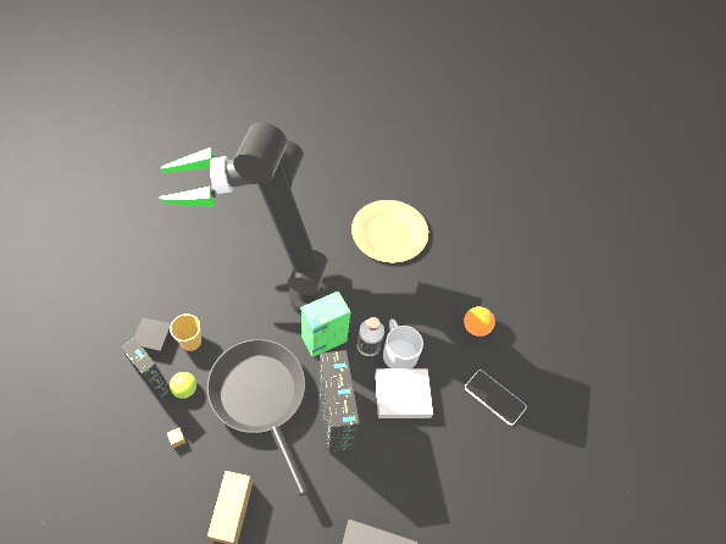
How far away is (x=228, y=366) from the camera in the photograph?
1454mm

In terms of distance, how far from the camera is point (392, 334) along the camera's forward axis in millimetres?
1492

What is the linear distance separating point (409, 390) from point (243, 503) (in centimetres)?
47.2

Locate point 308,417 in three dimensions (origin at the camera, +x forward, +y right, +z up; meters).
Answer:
(1.414, -0.136, -0.359)

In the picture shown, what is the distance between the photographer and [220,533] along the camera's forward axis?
1.197 m

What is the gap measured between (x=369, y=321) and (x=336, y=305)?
0.092m

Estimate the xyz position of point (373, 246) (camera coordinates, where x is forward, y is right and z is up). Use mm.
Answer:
(1684, 29, 71)

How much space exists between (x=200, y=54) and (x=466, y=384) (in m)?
1.496

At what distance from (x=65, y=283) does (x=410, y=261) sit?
97.5cm

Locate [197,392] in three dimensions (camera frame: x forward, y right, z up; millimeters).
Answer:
(1422, -417, -303)

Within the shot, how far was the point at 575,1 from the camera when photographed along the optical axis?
2364mm

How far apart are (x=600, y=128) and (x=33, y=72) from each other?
1970 mm

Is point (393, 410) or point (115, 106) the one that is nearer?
point (393, 410)

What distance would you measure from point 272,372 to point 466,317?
20.52 inches

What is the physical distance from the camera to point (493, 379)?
149.9 centimetres

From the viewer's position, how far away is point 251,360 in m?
1.474

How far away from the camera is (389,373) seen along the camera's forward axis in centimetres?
145.6

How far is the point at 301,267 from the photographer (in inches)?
54.86

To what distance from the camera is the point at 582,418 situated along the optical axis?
1474 mm

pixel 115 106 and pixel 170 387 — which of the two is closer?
pixel 170 387
